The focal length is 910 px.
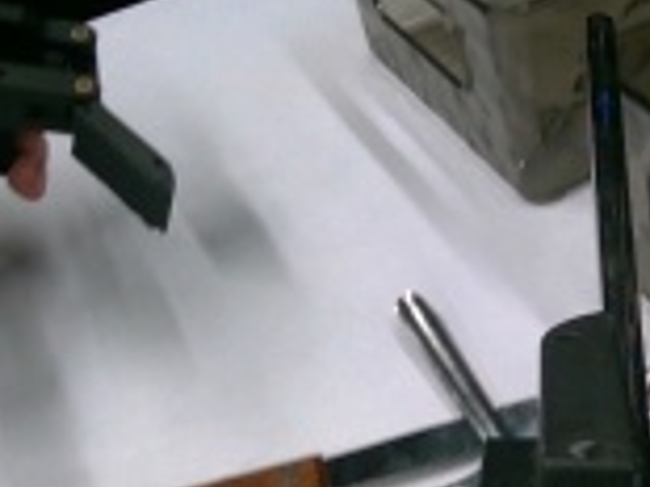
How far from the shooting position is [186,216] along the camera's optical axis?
0.38 metres

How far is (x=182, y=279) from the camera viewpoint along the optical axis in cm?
34.8

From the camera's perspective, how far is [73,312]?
0.35 metres

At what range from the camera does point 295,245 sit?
34.4cm

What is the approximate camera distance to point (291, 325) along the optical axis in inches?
12.31

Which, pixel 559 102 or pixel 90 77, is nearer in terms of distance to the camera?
pixel 559 102

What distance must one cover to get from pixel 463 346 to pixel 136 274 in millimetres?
134

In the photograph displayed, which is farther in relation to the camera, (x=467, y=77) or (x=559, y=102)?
(x=467, y=77)

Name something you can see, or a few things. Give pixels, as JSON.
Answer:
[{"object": "thin dark rod", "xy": [614, 174]}]

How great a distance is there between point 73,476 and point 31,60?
133 millimetres

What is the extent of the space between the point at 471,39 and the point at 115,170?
0.395 ft

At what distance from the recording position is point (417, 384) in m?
0.28

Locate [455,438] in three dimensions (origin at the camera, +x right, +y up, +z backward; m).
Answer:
(0.036, -0.054, -0.249)

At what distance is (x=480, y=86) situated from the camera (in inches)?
12.37

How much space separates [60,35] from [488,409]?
0.604 ft

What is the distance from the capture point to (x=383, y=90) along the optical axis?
0.41m

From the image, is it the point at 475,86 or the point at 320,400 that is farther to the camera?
the point at 475,86

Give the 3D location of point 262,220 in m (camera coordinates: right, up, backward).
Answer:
(-0.022, 0.008, -0.361)
